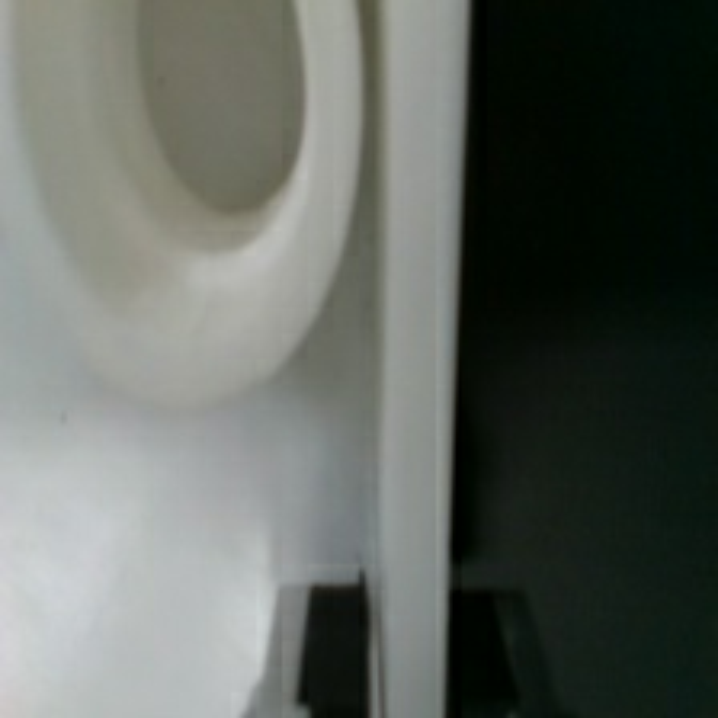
Compare the point at (559,389) with the point at (4,584): which one is closer to the camera?
A. the point at (4,584)
B. the point at (559,389)
B
How much distance separates the camera from the point at (629,479)?
A. 10.1 cm
B. 4.8 cm
A
For this image, determine the depth of the point at (652,495).
A. 10.2 cm
B. 6.6 cm
A
